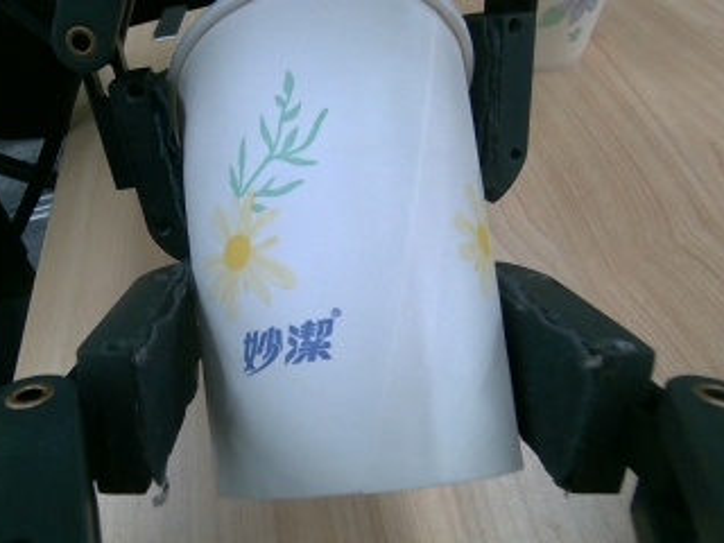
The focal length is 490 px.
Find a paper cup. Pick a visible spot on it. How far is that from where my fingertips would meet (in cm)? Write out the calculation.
Where the fingertips would meet: at (338, 308), depth ≈ 11.2 cm
Paper cup: at (358, 381), depth ≈ 6.9 cm
Ahead = object depth - fingertip depth = 6.9 - 11.2 = -4.3 cm
Right of the fingertips ≈ -0.1 cm
Down from the fingertips ≈ 0.7 cm
Total distance = √(ahead² + right² + down²) = √((-4.3)² + (-0.1)² + 0.7²) = 4.4 cm
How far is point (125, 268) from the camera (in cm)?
25.9
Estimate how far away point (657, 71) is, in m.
0.273
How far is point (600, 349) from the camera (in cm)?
6.4
